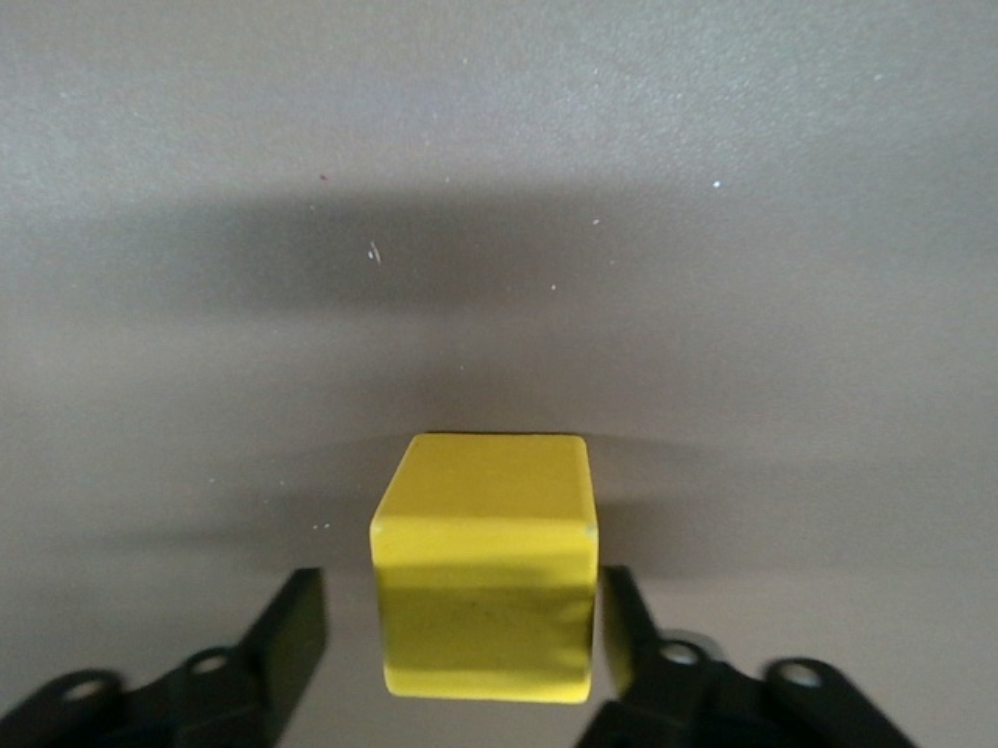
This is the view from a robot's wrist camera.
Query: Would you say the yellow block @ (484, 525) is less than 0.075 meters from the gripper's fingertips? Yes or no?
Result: yes
